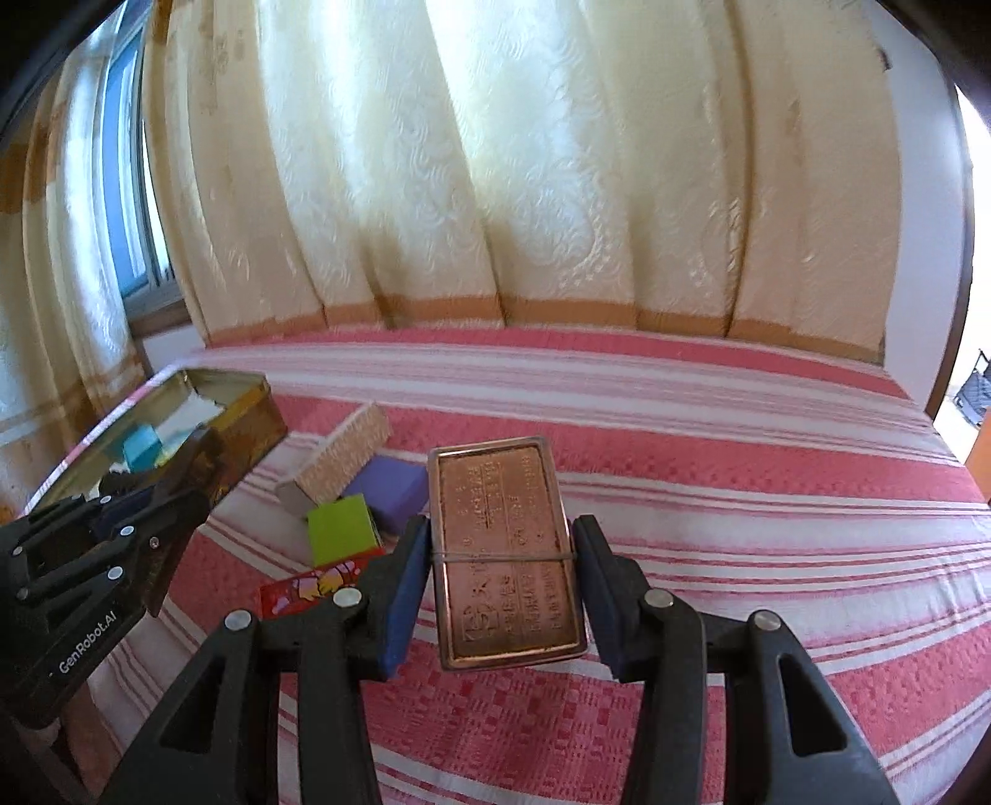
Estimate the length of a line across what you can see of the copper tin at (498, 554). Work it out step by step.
Physical span ~ 4.0 cm
Endpoints: (434, 563), (570, 545)
Span in pixels = sqrt((570 - 434)**2 + (563 - 545)**2) = 137 px
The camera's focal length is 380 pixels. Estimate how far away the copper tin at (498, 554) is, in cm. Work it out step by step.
Depth = focal length * physical span / span in pixels = 380 * 4.0 / 137 = 11.1 cm
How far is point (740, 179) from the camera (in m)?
0.260
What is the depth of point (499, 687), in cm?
12.5
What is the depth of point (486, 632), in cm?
9.3
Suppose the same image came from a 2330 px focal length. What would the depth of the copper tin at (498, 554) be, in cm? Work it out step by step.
Depth = focal length * physical span / span in pixels = 2330 * 4.0 / 137 = 68.0 cm
